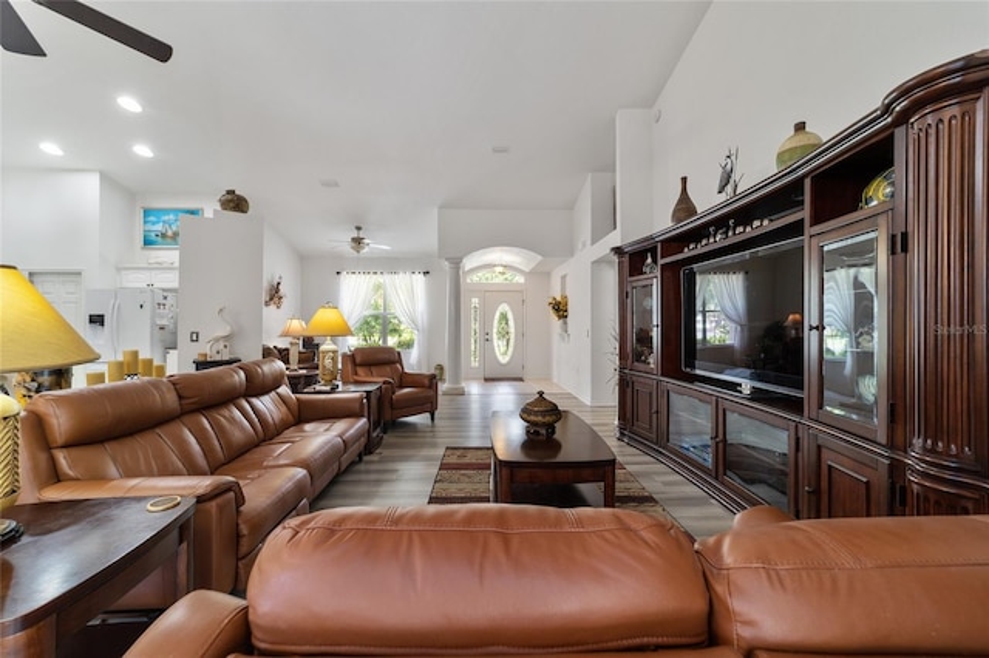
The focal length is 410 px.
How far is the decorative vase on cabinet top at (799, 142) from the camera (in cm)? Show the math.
Endpoints: (776, 169), (821, 137)
Actual size ≈ 29.6 cm
Size in pixels = √((821 − 776)² + (169 − 137)²) = 55 px
Distance from the camera = focal length × actual size ÷ size in pixels = 410 × 29.6 ÷ 55 = 220.7 cm
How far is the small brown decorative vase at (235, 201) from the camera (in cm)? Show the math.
Endpoints: (218, 201), (249, 201)
Actual size ≈ 31.9 cm
Size in pixels = 249 − 218 = 31 px
Distance from the camera = focal length × actual size ÷ size in pixels = 410 × 31.9 ÷ 31 = 421.9 cm
